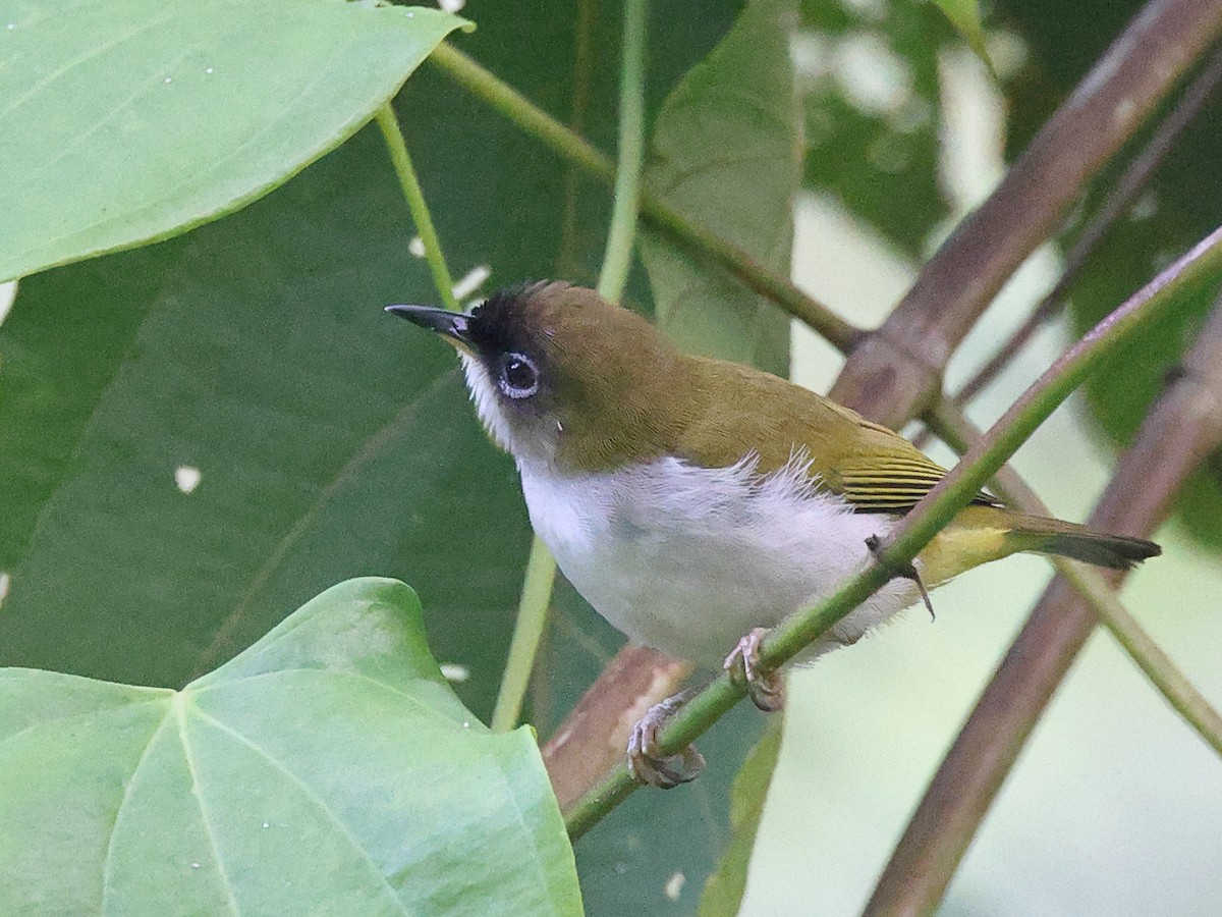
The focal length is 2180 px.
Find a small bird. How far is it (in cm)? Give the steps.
Position in the image: (710, 489)
Edge pixels: (392, 312), (1150, 556)
Apparent size = sqrt((1150 - 392)^2 + (556 - 312)^2) = 796 px
Actual size ≈ 11.2 cm
Distance from the camera = focal length * actual size / apparent size = 2180 * 11.2 / 796 = 30.7 cm
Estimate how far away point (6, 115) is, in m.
0.228
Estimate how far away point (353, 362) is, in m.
0.318
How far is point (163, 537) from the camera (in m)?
0.303
